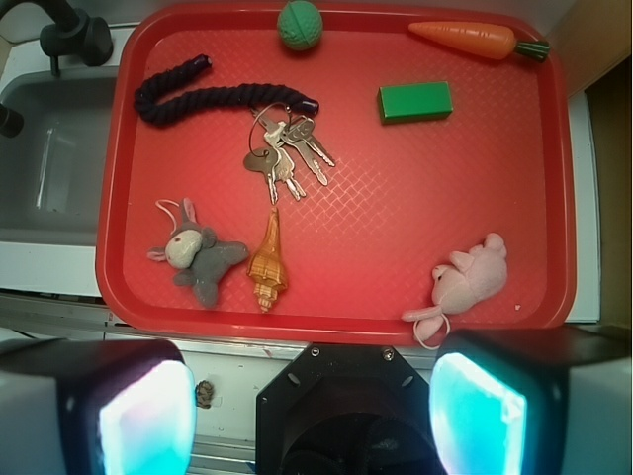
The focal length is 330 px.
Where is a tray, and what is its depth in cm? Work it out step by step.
Location: (418, 190)
Edges: (106, 164), (572, 182)
Size in pixels = sqrt((572 - 106)**2 + (182 - 164)**2) = 466 px
Real size ~ 40.8 cm
Depth = focal length * real size / size in pixels = 330 * 40.8 / 466 = 28.9 cm
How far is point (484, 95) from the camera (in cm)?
28.9
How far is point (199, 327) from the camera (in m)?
0.27
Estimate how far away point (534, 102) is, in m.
0.29
